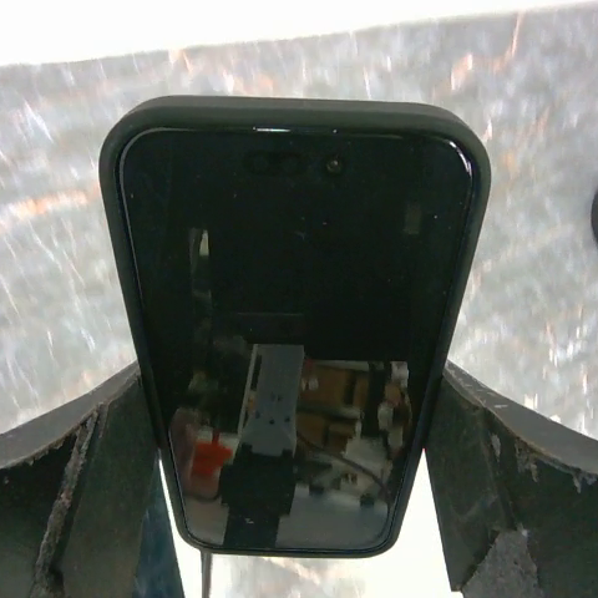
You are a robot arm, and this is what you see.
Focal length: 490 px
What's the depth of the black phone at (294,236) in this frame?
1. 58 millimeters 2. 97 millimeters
2
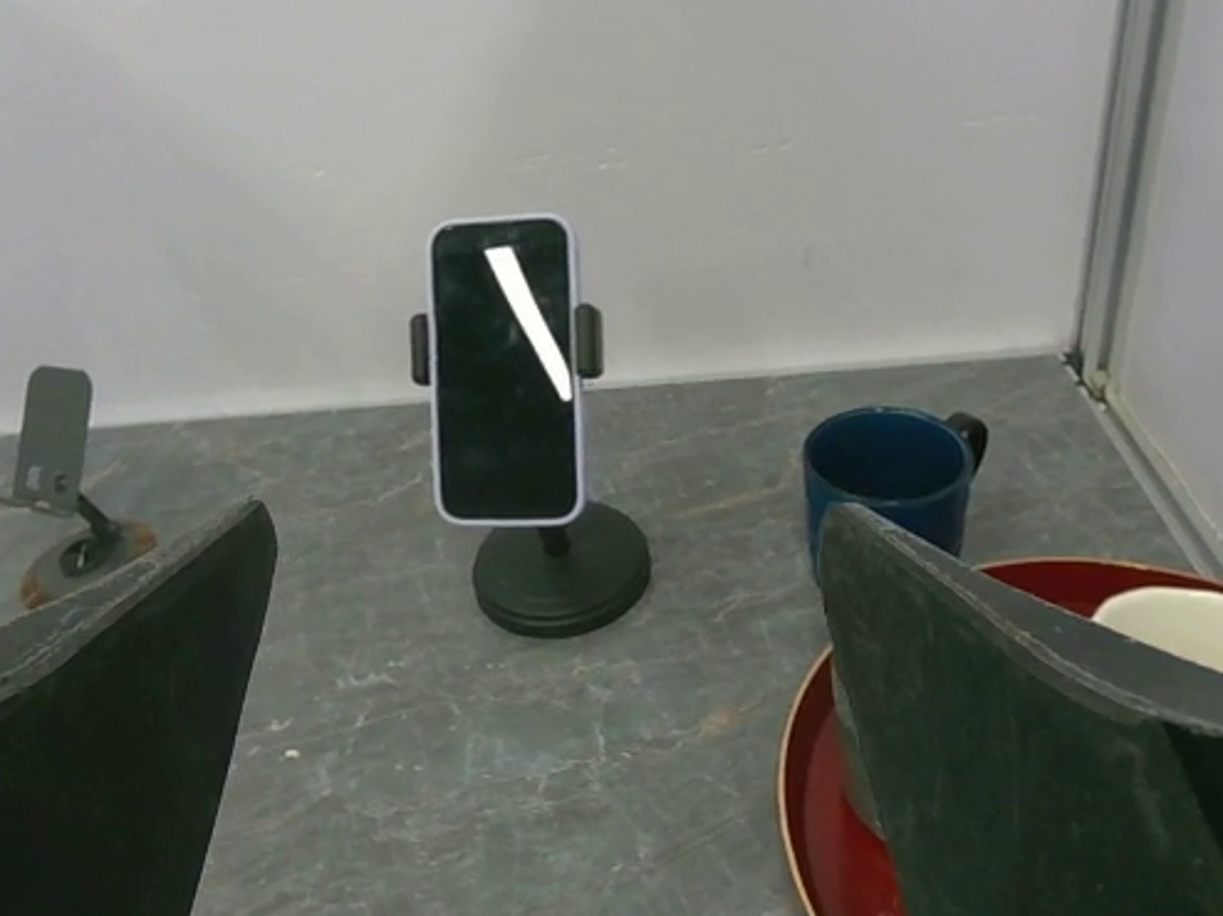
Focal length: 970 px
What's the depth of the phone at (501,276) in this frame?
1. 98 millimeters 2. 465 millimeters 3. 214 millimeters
2
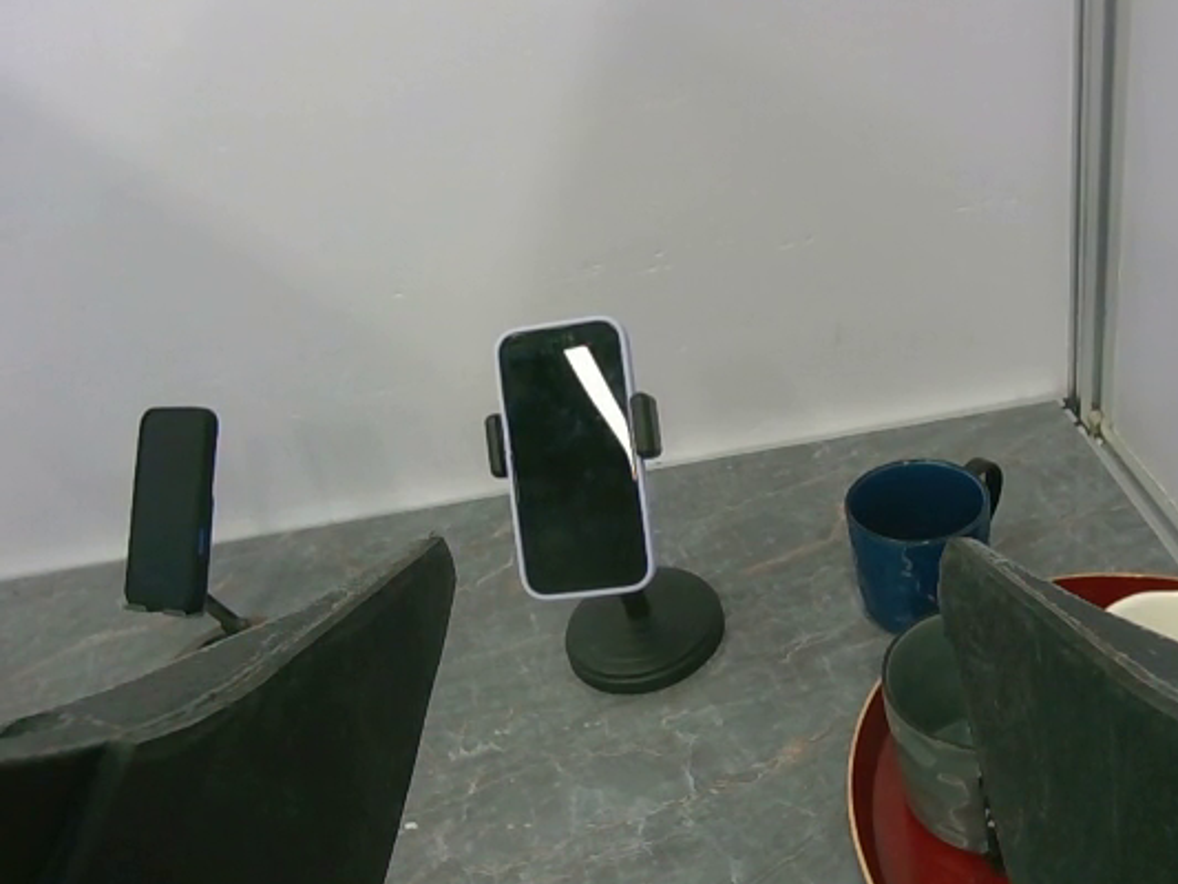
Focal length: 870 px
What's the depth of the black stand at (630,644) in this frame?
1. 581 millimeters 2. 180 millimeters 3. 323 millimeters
1
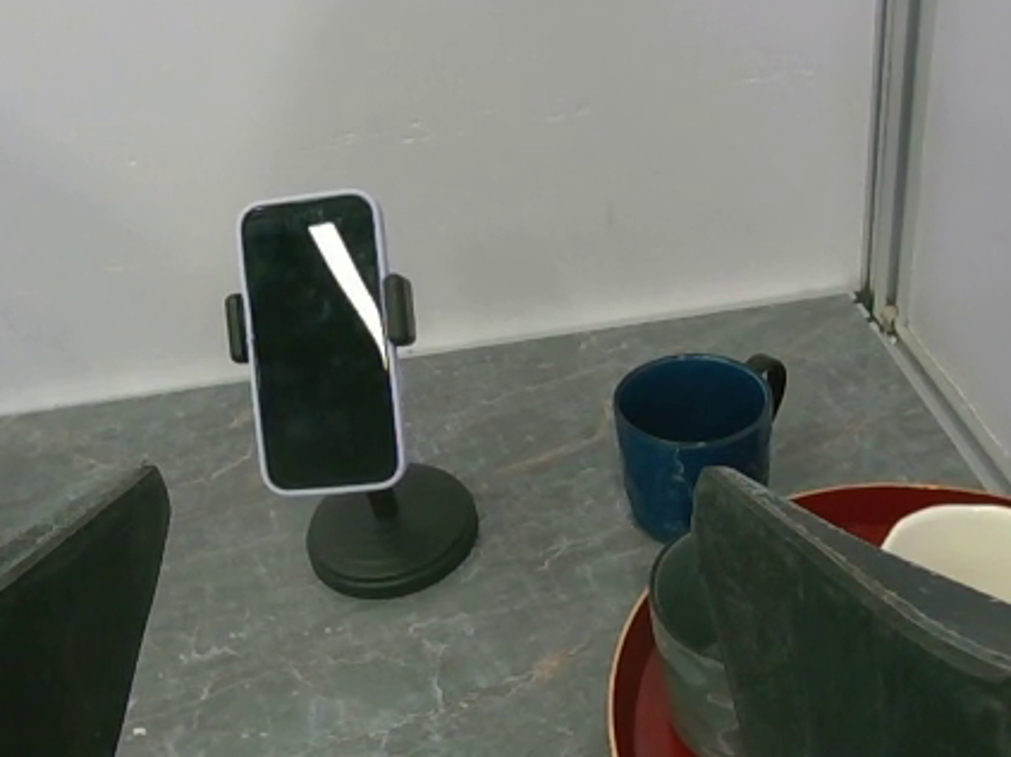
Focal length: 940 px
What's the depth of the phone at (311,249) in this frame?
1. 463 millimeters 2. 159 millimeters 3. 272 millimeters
1
